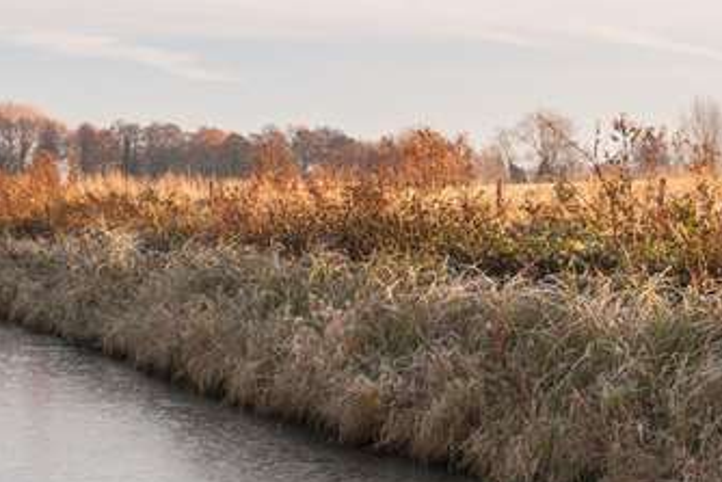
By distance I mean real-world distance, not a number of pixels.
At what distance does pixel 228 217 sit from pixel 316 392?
8.52m

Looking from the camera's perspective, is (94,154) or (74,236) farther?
(94,154)

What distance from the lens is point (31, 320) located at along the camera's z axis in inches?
1037

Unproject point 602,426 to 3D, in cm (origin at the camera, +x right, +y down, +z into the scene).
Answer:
(215, 166, 1226)

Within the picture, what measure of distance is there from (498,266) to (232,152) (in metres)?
49.8

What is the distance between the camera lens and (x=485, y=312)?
14.7 meters

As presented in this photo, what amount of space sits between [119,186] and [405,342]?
59.7ft

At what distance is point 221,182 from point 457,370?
1644 centimetres

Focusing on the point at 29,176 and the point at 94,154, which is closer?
the point at 29,176

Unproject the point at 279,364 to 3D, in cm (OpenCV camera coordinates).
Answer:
(-102, 154, 1694)

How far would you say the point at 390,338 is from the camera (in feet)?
52.1

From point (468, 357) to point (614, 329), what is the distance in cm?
182

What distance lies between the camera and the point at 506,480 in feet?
41.3

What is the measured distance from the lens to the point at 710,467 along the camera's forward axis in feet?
36.1

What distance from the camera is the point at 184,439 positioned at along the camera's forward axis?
50.1 ft

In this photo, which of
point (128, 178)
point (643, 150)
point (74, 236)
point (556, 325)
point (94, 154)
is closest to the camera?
point (556, 325)

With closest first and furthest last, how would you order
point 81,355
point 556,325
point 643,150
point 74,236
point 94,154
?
point 556,325 < point 643,150 < point 81,355 < point 74,236 < point 94,154

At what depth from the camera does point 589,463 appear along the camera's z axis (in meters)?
12.2

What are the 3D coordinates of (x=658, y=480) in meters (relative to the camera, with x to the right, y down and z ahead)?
(2.48, 2.00, 11.49)

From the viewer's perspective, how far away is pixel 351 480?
527 inches

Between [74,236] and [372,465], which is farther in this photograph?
[74,236]

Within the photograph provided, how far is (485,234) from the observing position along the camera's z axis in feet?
58.6

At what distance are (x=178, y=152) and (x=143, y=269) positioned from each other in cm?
4522
